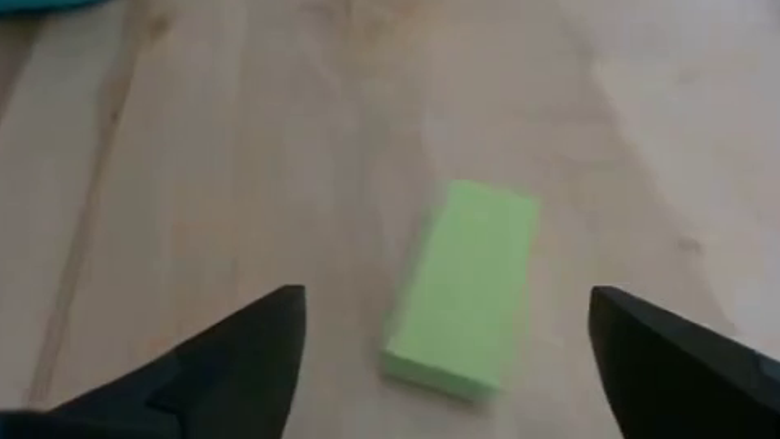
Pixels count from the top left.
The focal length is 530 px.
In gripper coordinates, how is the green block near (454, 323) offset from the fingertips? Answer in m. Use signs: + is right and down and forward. (0.00, 0.02, 0.02)
